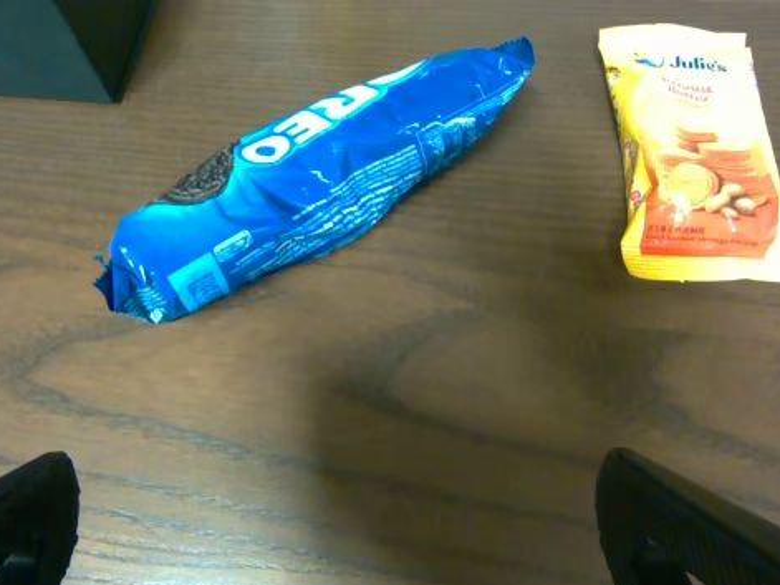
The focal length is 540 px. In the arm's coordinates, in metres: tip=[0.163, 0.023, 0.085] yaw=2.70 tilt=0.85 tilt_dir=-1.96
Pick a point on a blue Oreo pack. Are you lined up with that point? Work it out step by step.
Blue Oreo pack: pixel (288, 196)
Spot straight below the gripper: (344, 514)
Gap right in the picture ≈ -0.018 m
Gap up in the picture ≈ 0.104 m
Picture right, in the arm's axes = (cos(yaw), sin(yaw)) = (cos(2.70), sin(2.70)) = (-0.904, 0.427)
Picture up, in the arm's axes = (-sin(yaw), cos(yaw)) = (-0.427, -0.904)
Move = gap right * picture right + gap up * picture up = -0.018 * (-0.904, 0.427) + 0.104 * (-0.427, -0.904) = (-0.028, -0.102) m
New position = tip + move = (0.163, 0.023) + (-0.028, -0.102) = (0.135, -0.079) m
Length of the move = sqrt((-0.028)^2 + (-0.102)^2) = 0.106 m
Lined up (within 0.02 m)? 0.106 >= 0.02, so no
